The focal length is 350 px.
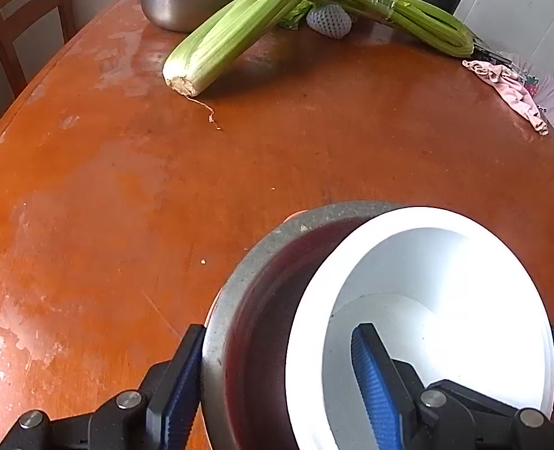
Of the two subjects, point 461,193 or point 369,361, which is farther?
point 461,193

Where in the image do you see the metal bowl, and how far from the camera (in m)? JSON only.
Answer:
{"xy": [254, 356], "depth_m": 0.107}

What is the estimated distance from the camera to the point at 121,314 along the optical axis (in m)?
0.173

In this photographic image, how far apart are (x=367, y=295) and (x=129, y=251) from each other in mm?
140

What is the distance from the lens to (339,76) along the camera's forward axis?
0.372m

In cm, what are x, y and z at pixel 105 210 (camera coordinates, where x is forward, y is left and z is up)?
(20.9, 11.3, 1.1)

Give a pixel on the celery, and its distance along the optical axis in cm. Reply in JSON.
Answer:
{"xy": [254, 12], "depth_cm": 27.6}

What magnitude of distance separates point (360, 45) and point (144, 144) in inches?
14.32

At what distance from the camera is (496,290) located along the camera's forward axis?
0.390 ft

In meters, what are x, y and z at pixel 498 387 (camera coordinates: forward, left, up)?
(0.109, -0.091, -0.066)

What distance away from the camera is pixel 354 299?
14.0 cm

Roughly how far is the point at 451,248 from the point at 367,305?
0.141 ft

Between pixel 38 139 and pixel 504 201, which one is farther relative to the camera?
pixel 504 201

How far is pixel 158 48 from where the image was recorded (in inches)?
13.43

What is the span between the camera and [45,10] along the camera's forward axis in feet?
2.334

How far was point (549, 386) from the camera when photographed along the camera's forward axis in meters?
0.091

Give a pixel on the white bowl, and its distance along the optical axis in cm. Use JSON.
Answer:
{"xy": [423, 345], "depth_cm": 13.8}

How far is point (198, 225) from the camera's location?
21.7cm

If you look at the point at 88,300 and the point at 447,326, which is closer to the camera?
the point at 447,326

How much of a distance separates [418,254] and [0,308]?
0.225 metres
